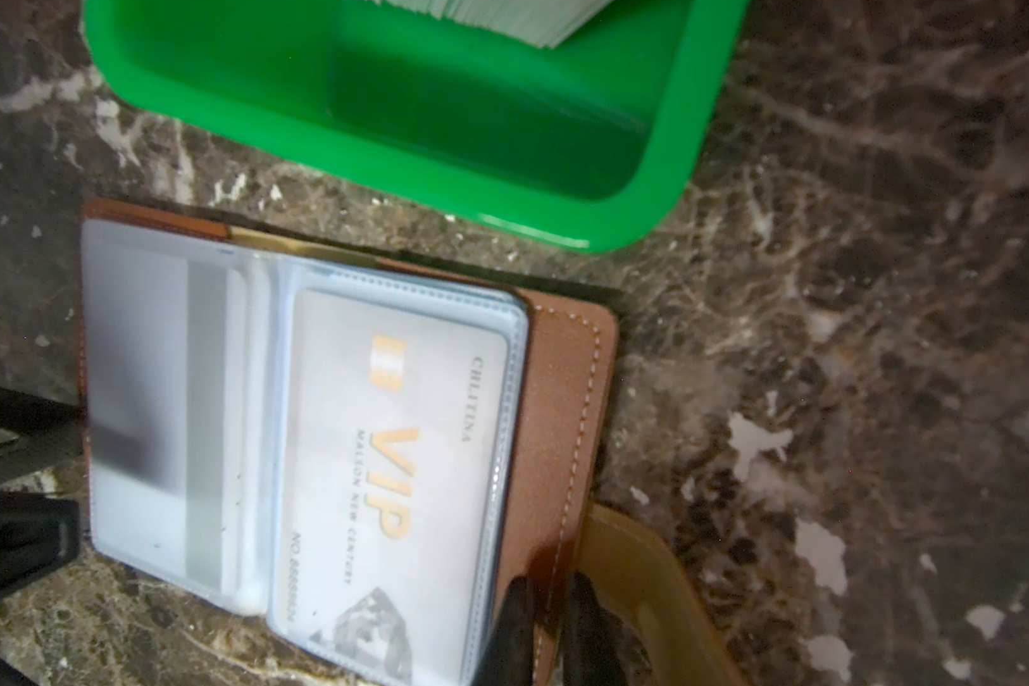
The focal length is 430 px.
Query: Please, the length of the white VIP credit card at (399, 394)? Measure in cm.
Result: around 8.7 centimeters
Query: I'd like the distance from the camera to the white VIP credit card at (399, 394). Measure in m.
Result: Looks like 0.095 meters.
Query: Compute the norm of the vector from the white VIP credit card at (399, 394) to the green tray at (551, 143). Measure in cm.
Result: It's about 6.0 centimeters.
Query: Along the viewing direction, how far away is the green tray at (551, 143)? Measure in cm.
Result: The green tray at (551, 143) sits about 8.8 centimeters away.
